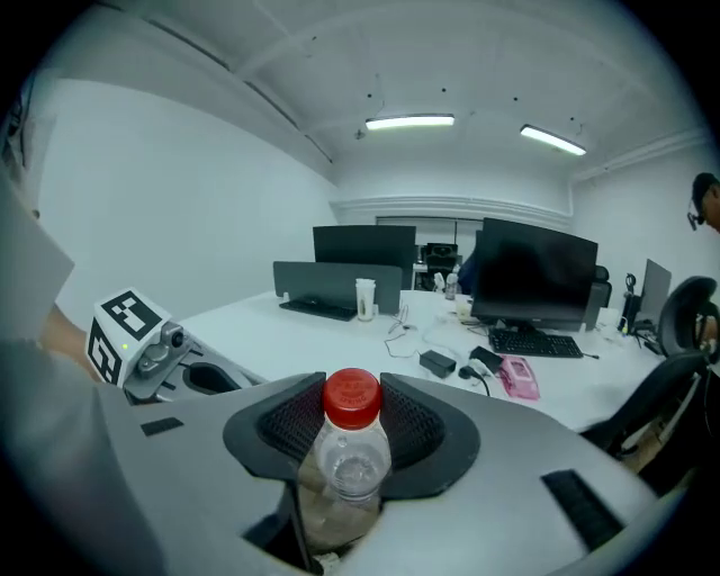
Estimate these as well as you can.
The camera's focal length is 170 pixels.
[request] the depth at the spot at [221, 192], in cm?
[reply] 126.6 centimeters
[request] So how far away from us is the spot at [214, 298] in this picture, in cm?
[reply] 134.3 centimeters
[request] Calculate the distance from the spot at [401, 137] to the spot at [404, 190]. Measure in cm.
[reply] 106.4 centimeters
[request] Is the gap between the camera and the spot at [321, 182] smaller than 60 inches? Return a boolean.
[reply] false
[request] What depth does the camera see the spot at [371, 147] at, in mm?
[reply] 2851 millimeters
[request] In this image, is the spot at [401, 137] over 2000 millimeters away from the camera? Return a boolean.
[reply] true
